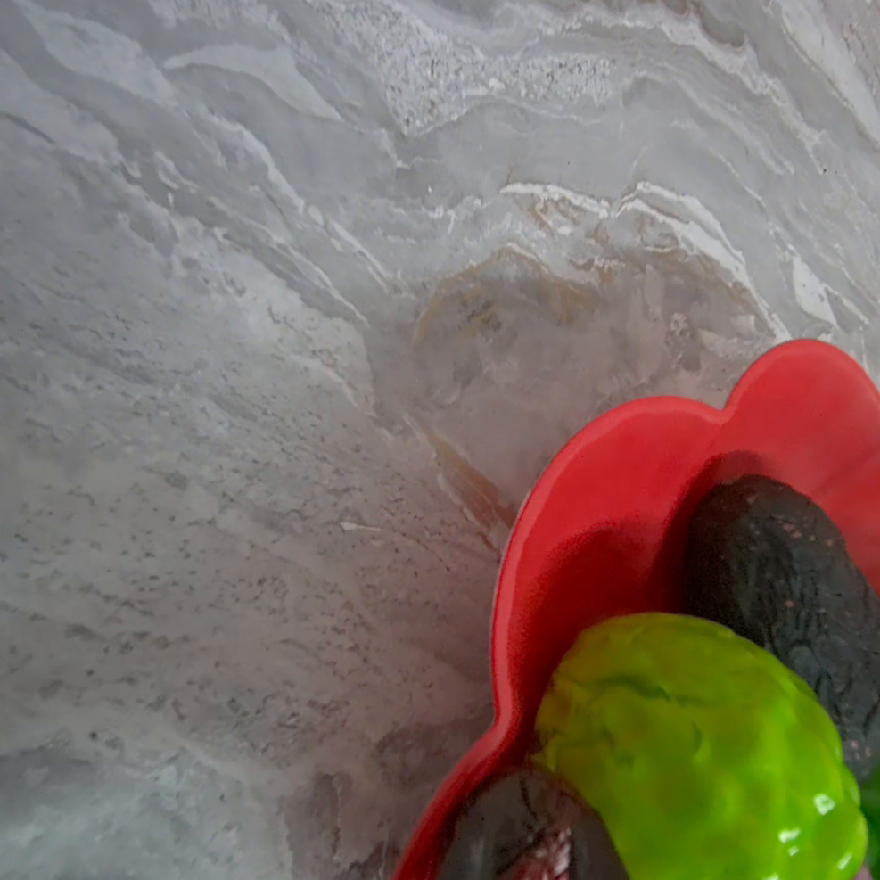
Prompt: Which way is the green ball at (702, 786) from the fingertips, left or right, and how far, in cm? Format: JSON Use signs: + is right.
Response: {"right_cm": 3}

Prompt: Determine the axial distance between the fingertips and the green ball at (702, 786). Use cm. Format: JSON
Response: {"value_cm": 2}

